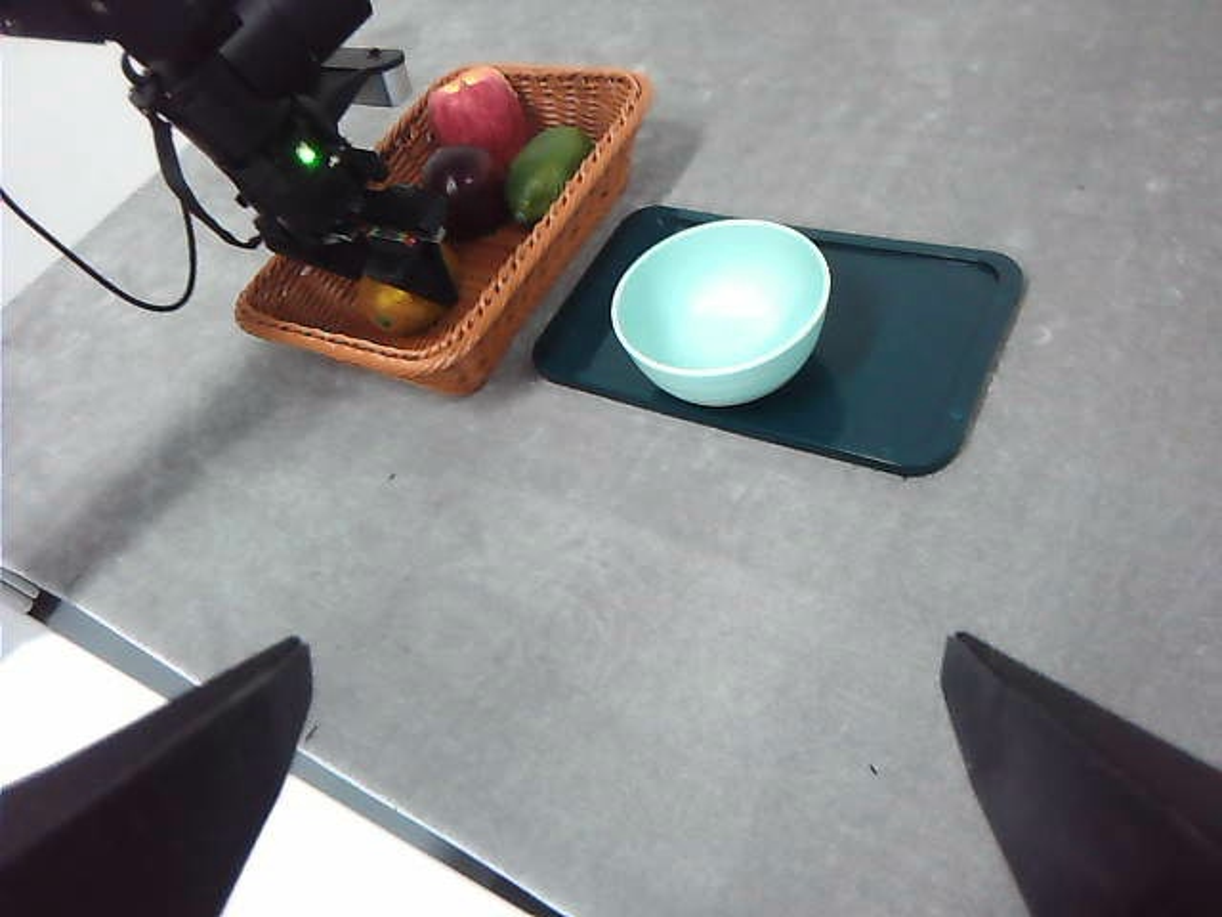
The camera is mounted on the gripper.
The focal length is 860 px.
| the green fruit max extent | 3.0 inches |
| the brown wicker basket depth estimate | 20.3 inches |
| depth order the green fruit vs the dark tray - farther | The green fruit |
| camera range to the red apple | 24.4 inches |
